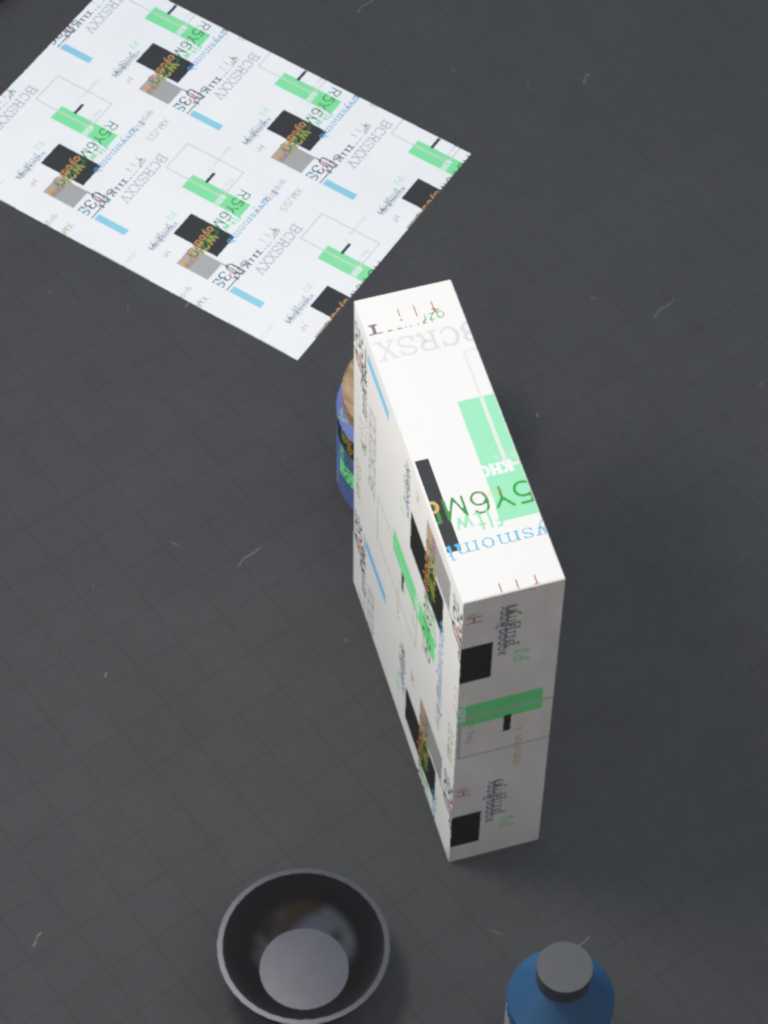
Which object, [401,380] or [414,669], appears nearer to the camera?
[401,380]

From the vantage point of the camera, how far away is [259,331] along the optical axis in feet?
6.889

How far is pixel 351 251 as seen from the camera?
7.014ft

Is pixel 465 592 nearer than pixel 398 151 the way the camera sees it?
Yes

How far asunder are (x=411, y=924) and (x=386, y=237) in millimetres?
509

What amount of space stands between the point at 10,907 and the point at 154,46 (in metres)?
0.671

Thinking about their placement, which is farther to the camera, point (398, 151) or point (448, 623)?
point (398, 151)

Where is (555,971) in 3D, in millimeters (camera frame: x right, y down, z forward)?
(91, 245, 1712)

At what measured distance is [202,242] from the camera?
2141mm

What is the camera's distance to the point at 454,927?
1.860 meters

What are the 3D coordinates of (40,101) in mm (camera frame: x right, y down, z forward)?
(-236, -282, 2209)

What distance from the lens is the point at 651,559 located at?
200.4cm

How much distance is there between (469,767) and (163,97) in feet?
2.069

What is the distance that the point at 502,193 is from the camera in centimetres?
216.7

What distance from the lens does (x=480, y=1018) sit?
182.8 cm

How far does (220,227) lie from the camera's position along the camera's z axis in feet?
7.048

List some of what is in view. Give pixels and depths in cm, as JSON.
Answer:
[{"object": "bottle", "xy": [560, 989], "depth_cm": 170.6}]

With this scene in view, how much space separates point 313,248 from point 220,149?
0.351ft
